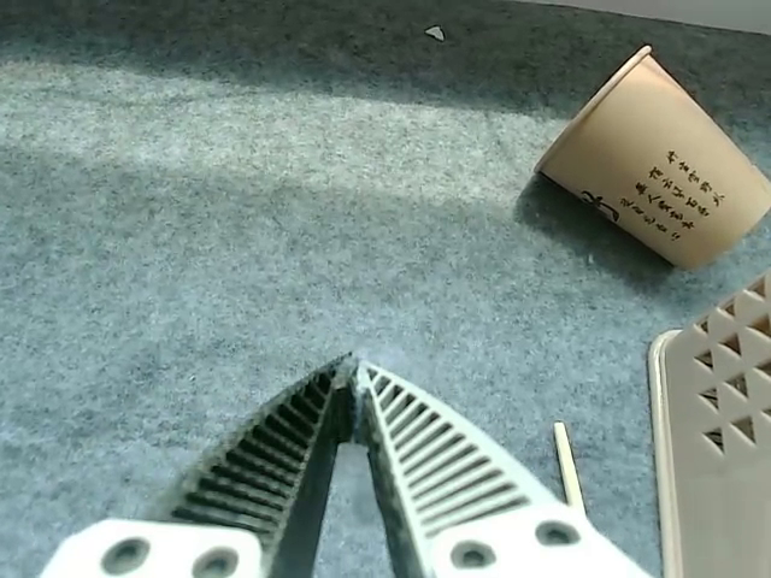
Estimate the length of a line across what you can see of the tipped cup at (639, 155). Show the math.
Actual size ≈ 8.8 cm
Endpoints: (587, 103), (731, 247)
Size in the image = √((731 − 587)² + (247 − 103)²) = 204 px
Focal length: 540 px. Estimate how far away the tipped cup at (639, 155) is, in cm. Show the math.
Distance from the camera = focal length × actual size ÷ size in the image = 540 × 8.8 ÷ 204 = 23.3 cm
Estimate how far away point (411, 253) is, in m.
0.252
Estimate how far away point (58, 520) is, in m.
0.182
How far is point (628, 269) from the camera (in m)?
0.265
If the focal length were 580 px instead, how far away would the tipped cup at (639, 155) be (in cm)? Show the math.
Distance from the camera = focal length × actual size ÷ size in the image = 580 × 8.8 ÷ 204 = 25.0 cm
